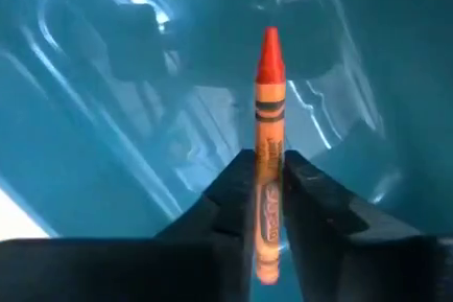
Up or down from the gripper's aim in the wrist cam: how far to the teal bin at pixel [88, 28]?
Go 4.0 cm up.
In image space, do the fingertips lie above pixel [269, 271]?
Yes.
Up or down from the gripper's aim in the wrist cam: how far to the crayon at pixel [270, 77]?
Go 3.3 cm up.
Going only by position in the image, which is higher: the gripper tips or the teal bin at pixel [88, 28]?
In the image, the teal bin at pixel [88, 28] appears higher than the gripper tips.
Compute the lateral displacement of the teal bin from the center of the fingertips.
Best guess: 7.1 cm to the left.
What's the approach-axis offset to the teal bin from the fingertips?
About 4.0 cm.
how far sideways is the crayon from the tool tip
Probably 0.3 cm to the left.
